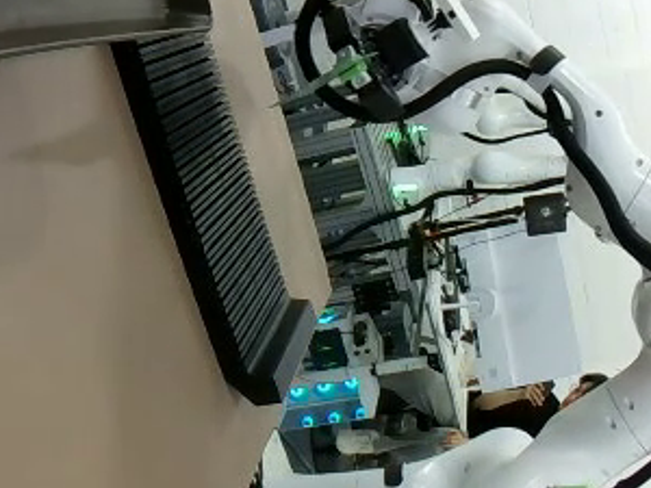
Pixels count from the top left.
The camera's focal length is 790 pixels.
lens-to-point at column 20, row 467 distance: 42.2 cm
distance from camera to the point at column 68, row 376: 49.1 cm
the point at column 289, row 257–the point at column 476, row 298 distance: 204.3 cm
